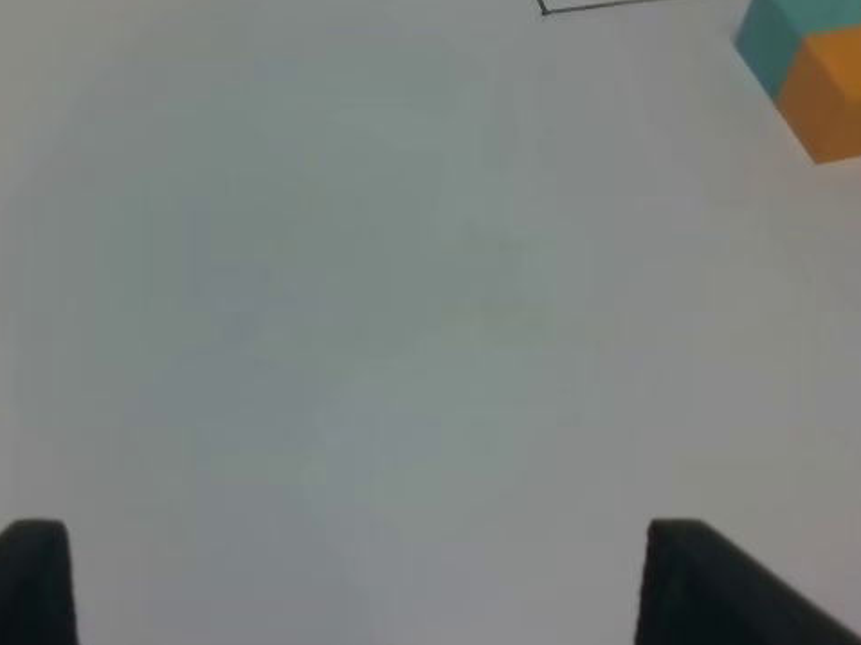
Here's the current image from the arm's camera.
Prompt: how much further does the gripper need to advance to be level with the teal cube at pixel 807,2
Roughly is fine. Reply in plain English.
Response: Approx. 16 inches.

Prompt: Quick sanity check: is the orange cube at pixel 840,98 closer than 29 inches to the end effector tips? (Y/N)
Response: Y

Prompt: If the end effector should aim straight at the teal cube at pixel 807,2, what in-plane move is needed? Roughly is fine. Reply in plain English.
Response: Just 8 inches right and 0 inches up.

